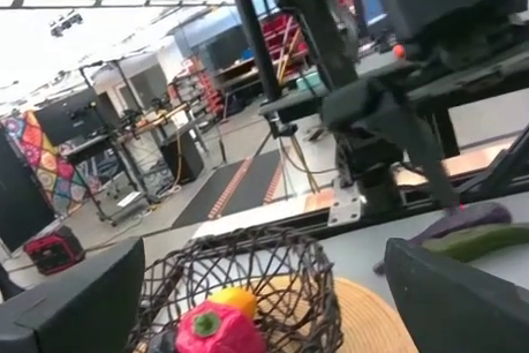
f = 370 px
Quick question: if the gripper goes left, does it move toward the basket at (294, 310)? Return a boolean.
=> false
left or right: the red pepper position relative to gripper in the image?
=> left
